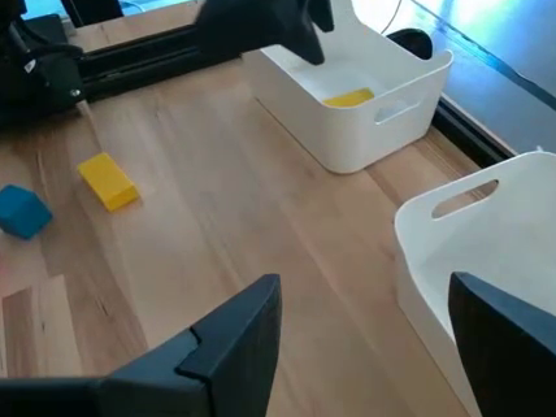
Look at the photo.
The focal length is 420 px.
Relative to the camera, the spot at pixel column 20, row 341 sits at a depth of 32.1 cm.
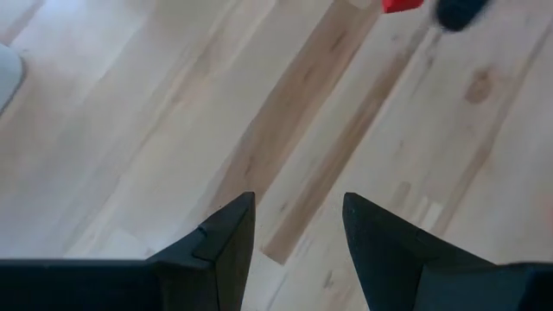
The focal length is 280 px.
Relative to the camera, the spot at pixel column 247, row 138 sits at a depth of 24.2 cm.
